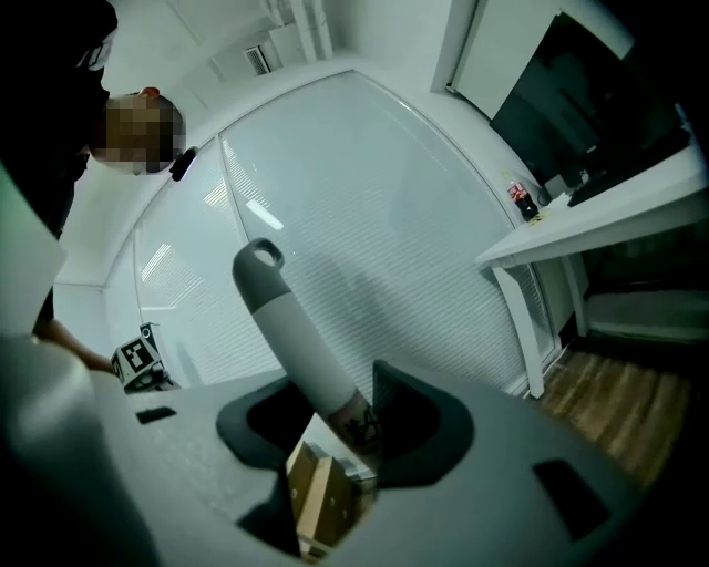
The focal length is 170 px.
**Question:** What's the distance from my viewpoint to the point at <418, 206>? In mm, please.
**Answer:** Depth: 637 millimeters.

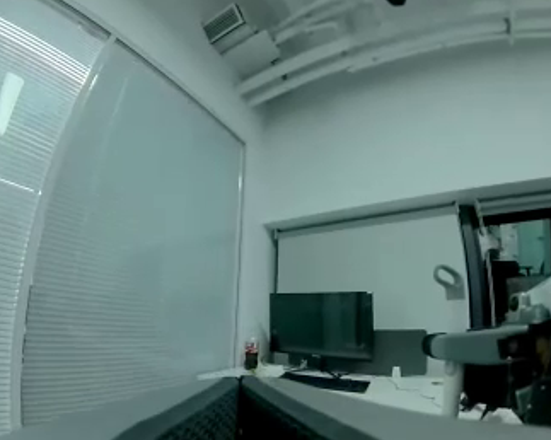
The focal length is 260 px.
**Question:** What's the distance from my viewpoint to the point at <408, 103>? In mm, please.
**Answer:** Depth: 1694 millimeters.

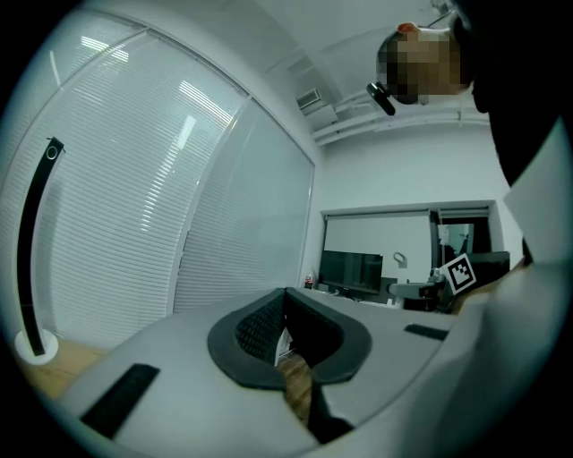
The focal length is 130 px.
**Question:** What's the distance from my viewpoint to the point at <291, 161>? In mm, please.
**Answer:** Depth: 1330 millimeters.

